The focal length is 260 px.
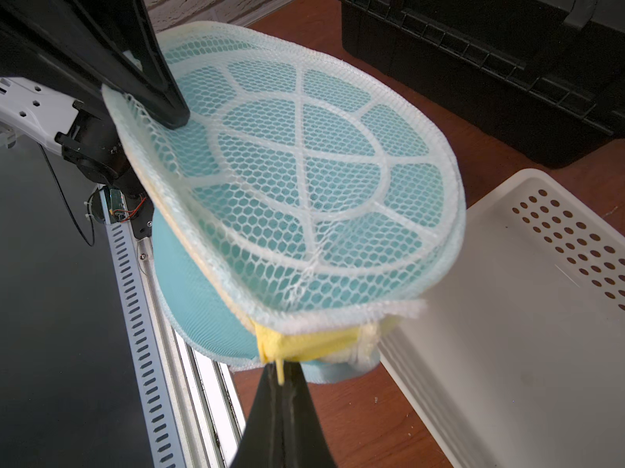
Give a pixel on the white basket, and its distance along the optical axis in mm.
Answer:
[529, 324], 347 mm

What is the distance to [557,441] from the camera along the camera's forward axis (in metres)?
0.317

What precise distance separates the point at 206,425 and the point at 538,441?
38.0cm

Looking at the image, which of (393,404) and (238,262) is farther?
(393,404)

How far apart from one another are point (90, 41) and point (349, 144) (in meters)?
0.123

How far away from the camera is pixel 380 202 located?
13.3 centimetres

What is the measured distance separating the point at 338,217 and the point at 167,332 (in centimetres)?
35.7

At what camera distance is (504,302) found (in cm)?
35.5

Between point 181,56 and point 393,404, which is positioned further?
point 393,404

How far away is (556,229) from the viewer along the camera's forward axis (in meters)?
0.331

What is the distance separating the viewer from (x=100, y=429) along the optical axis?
0.330m

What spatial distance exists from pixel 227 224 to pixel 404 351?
0.318 m

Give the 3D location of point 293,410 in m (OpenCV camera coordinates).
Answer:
(-0.005, 0.042, 0.068)

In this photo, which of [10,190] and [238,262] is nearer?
[238,262]

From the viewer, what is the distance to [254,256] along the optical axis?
0.097 meters

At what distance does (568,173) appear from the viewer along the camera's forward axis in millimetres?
403

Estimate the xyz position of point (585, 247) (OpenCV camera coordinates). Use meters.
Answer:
(0.285, 0.013, 0.314)

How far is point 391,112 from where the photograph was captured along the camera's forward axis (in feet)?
0.584
